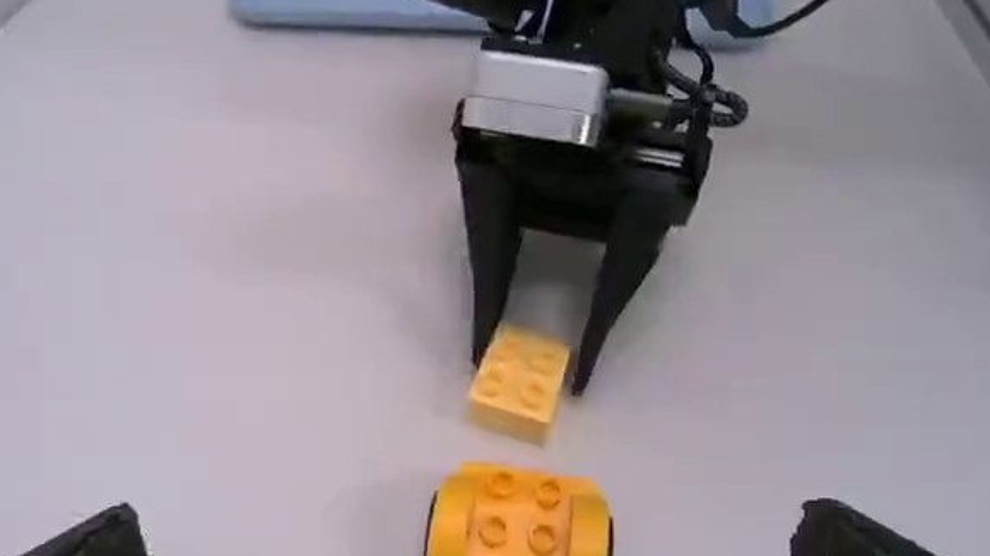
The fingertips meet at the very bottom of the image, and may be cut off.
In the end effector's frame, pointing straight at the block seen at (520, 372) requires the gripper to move down.
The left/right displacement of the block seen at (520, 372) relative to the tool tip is 1.9 centimetres right.
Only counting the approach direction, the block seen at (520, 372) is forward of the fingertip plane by 14.9 centimetres.
